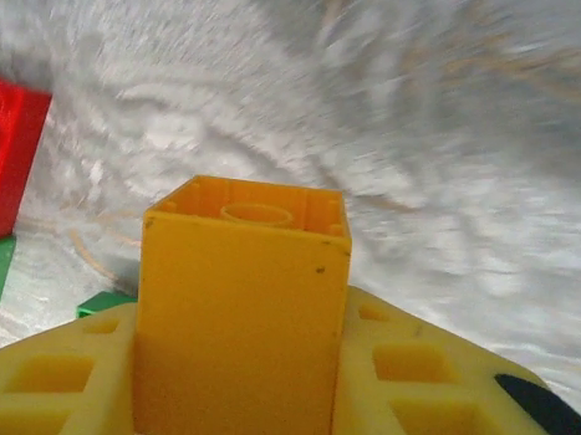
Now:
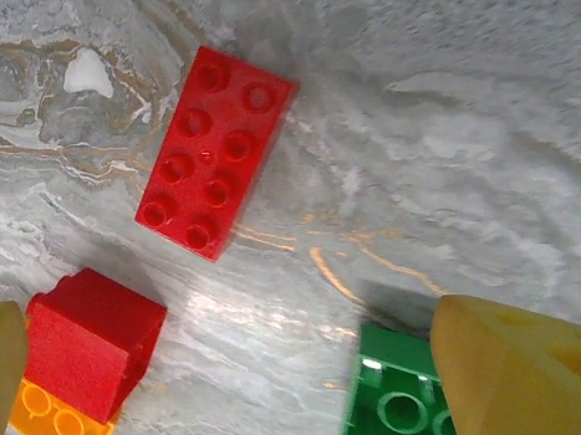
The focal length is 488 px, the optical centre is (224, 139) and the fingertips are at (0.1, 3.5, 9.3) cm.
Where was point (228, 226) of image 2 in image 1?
out of view
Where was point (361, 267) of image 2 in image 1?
[106, 244]
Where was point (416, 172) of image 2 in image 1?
[141, 161]
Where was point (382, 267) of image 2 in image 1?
[122, 243]
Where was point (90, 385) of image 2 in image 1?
out of view
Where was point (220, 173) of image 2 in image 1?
out of view
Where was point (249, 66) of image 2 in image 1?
out of view
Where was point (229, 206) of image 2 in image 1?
out of view
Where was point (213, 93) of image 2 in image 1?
out of view
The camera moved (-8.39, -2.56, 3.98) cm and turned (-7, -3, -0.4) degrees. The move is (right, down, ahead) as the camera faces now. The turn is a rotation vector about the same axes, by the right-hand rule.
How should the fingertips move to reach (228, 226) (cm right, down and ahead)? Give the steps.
In image 1: out of view, so can't triangulate
Depth: about 15.5 cm
Right of the camera = (x - centre x) * depth / focal length = (228 - 224) * 15.5 / 488 = 0.1 cm
Down from the camera = (y - centre y) * depth / focal length = (226 - 139) * 15.5 / 488 = 2.8 cm
Offset = (right, down, depth) - fingertips = (0.1, 2.8, 15.5) - (0.1, 3.5, 9.3) = (0.0, -0.7, 6.2) cm
Between the fingers? no
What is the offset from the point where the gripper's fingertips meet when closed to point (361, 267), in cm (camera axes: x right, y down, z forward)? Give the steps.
In image 1: (106, 244)
Lens distortion: small
Corrected for the turn = (106, 244) rotated by (7, 3, 0.4) degrees = (134, 181)
Parallax in x = 134 - 361 = -227 px
Pixels from centre = 134 - 224 = -90 px
Depth = (focal length * move right - pixels from centre * move ahead) / parallax = (488 * (-8.39) - (-90) * 3.98) / (-227) = (-4094.32 - (-358.2)) / (-227) = -3736.12 / (-227) = 16.5 cm
Right of the camera = (x - centre x) * depth / focal length = (361 - 224) * 16.5 / 488 = 4.6 cm
Down from the camera = (y - centre y) * depth / focal length = (267 - 139) * 16.5 / 488 = 4.3 cm
Offset = (right, down, depth) - fingertips = (4.6, 4.3, 16.5) - (0.1, 3.5, 9.3) = (4.5, 0.8, 7.2) cm
Between the fingers? no
